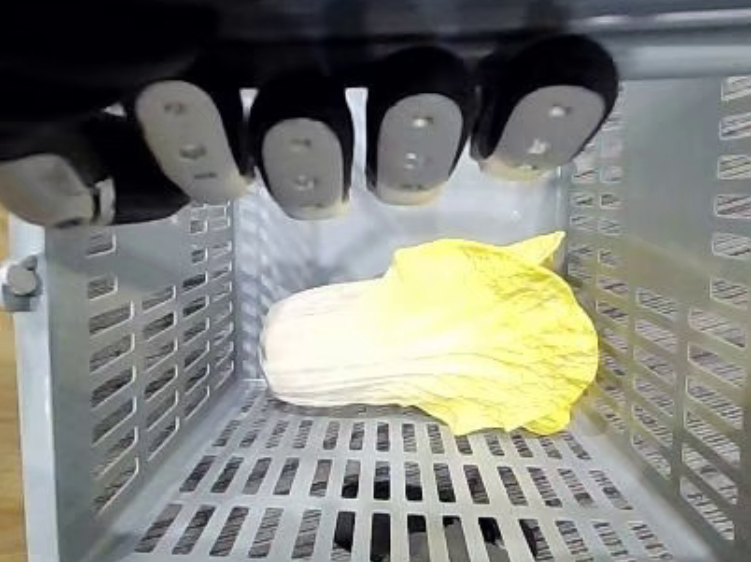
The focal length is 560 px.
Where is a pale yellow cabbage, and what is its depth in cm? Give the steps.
Location: (436, 335)
Opposite edges: (422, 242), (434, 417)
Size in pixels = √((434 - 422)² + (417 - 242)²) = 175 px
Real size ≈ 10.2 cm
Depth = focal length · real size / size in pixels = 560 · 10.2 / 175 = 32.6 cm
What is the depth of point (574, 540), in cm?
22.3
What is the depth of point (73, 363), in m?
0.219
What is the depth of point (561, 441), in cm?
28.9
